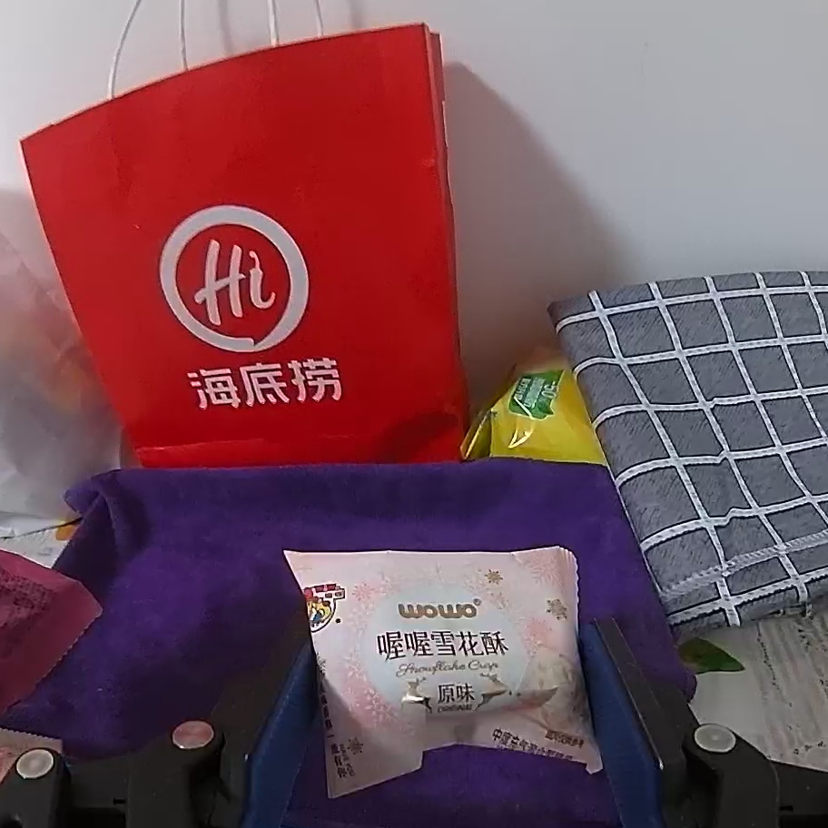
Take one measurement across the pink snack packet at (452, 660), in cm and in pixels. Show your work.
True span ≈ 4.9 cm
Edges: (320, 674), (578, 648)
Span in the image = sqrt((578 - 320)^2 + (674 - 648)^2) = 259 px
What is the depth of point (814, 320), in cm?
33.2
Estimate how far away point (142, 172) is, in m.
0.213
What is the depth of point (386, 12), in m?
0.252
